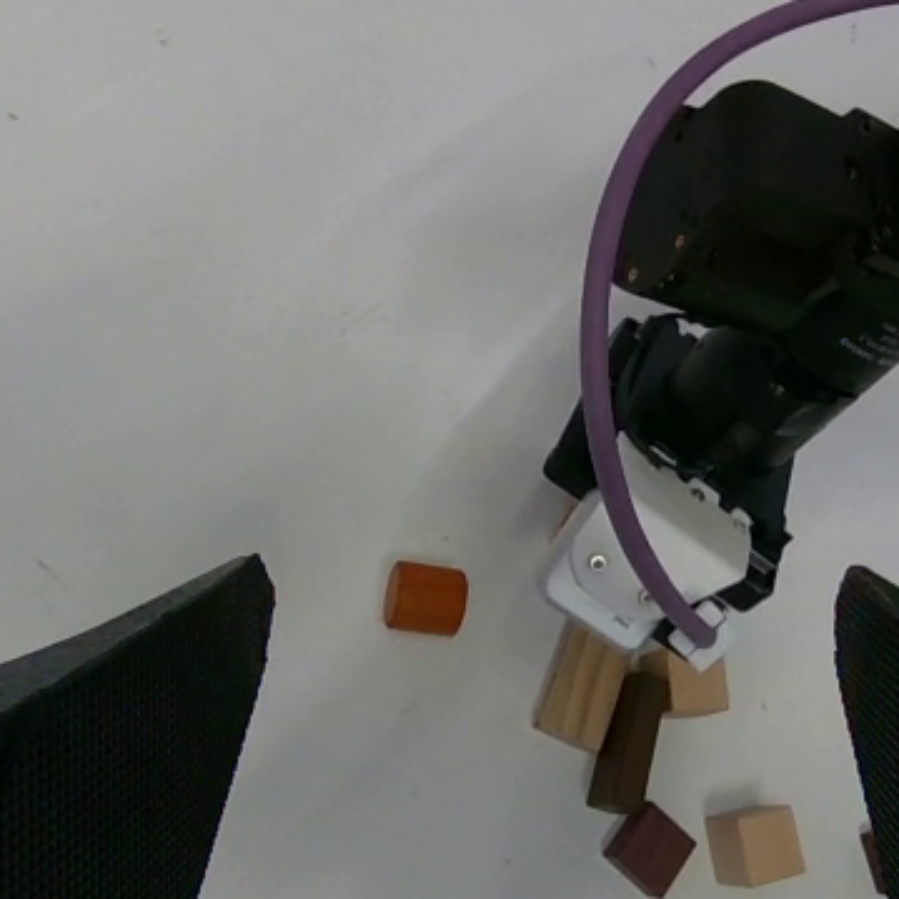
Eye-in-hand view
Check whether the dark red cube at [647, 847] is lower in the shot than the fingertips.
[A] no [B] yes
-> [B]
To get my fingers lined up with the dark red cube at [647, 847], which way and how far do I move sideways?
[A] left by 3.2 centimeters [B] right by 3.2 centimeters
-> [B]
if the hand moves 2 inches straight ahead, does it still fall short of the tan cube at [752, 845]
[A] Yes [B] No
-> [A]
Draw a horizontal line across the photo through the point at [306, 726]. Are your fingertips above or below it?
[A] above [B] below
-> [A]
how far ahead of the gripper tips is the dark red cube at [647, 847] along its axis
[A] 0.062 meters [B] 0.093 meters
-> [A]
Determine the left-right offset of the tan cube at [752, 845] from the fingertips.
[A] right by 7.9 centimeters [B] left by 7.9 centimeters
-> [A]
